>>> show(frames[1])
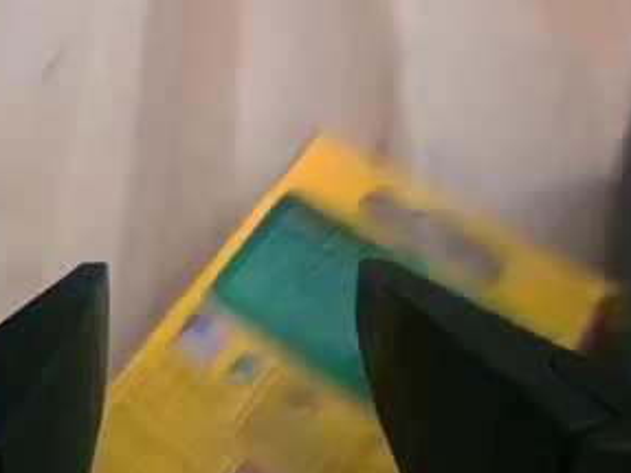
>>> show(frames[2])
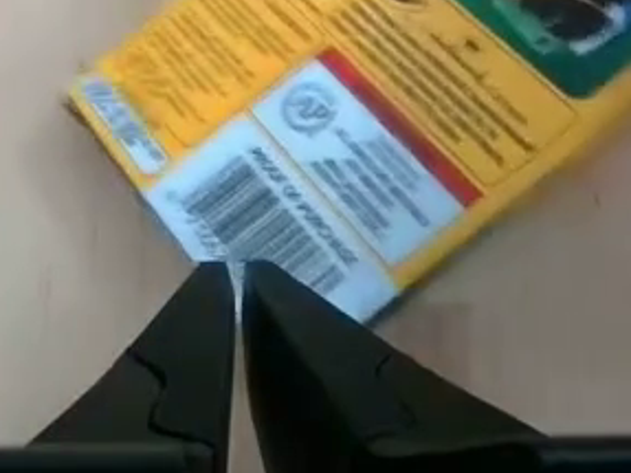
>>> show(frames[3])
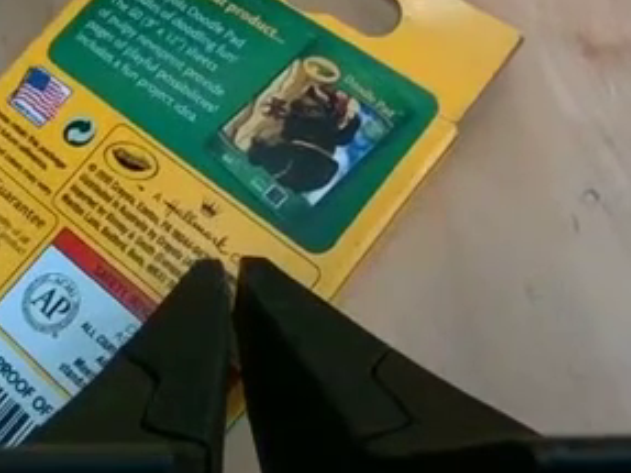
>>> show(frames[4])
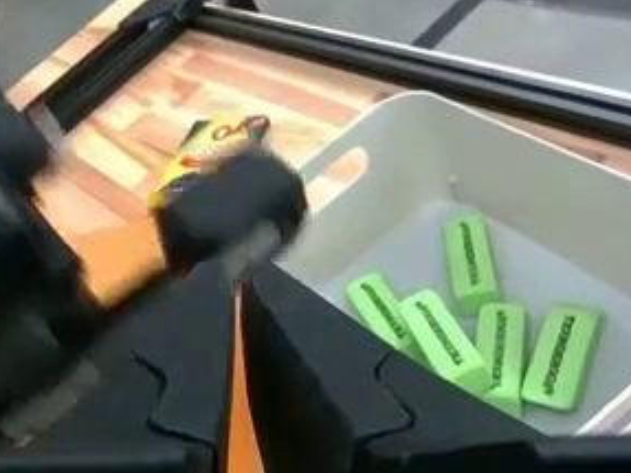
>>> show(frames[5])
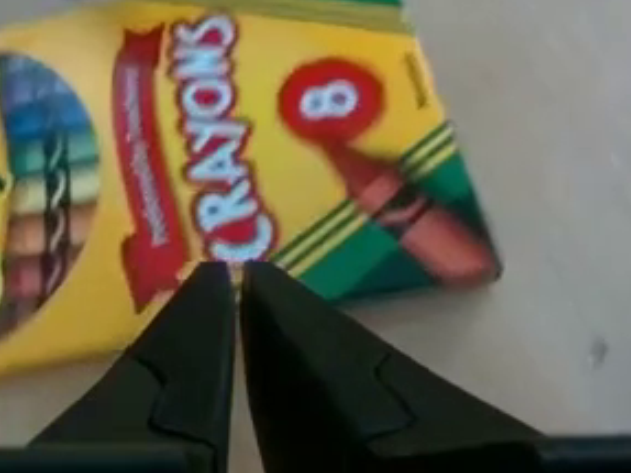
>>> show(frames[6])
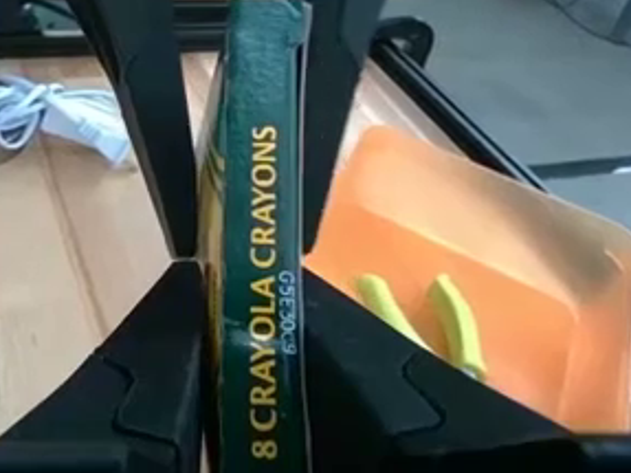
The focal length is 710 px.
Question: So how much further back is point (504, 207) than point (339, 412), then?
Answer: 439 millimeters

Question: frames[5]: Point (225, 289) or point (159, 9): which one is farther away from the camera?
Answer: Point (159, 9)

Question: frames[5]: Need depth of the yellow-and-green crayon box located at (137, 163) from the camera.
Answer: 121 millimeters

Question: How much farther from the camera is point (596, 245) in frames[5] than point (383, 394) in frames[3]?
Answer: 53 millimeters

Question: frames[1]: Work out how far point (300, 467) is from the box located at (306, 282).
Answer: 38 millimeters

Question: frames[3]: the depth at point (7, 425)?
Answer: 96 millimeters

